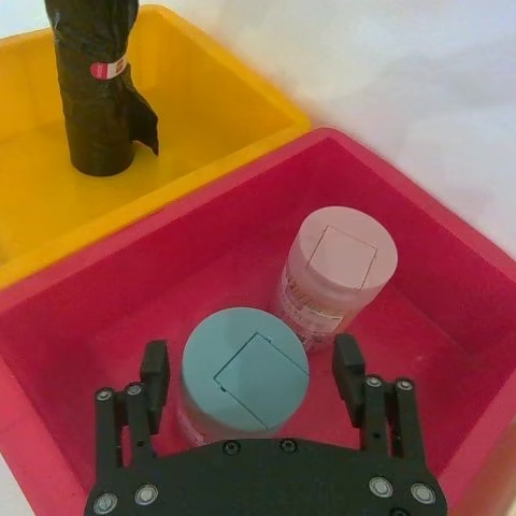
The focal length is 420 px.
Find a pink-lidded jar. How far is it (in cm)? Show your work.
Position in the image: (343, 253)
Edges: (294, 240), (364, 306)
Apparent size = sqrt((364 - 294)^2 + (306 - 240)^2) = 96 px
Actual size: about 4.7 cm
Distance = focal length * actual size / apparent size = 420 * 4.7 / 96 = 20.6 cm
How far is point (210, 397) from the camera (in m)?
0.15
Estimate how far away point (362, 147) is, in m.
0.26
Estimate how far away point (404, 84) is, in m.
0.23
